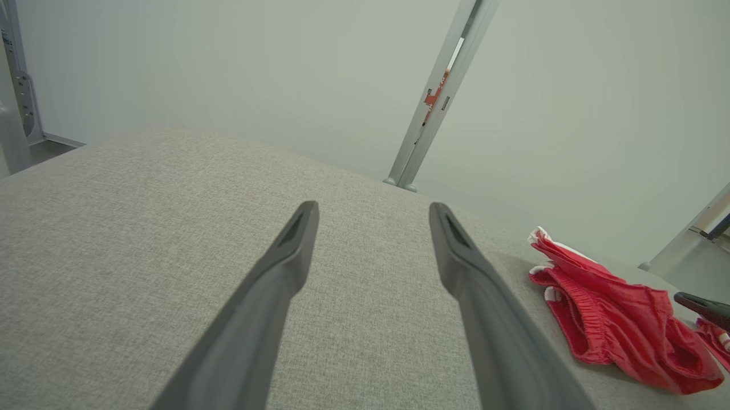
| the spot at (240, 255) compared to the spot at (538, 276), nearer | The spot at (240, 255) |
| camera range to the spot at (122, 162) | 30.1cm |
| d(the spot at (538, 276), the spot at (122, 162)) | 48.3cm |
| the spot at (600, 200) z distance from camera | 82.7cm |
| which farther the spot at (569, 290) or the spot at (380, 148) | The spot at (380, 148) |
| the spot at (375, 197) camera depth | 40.2cm |
